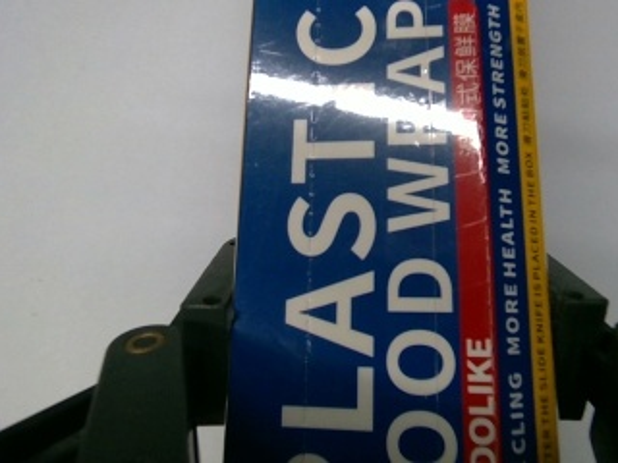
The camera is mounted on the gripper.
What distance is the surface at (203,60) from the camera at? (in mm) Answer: Somewhere near 193 millimetres.
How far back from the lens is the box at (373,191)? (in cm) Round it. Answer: It's roughly 7 centimetres from the lens.
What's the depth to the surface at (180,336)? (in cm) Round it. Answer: That's 7 centimetres.
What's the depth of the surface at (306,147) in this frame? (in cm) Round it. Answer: That's 8 centimetres.
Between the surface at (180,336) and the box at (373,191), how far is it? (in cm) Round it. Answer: Looks like 4 centimetres.
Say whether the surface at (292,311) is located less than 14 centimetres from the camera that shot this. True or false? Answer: true
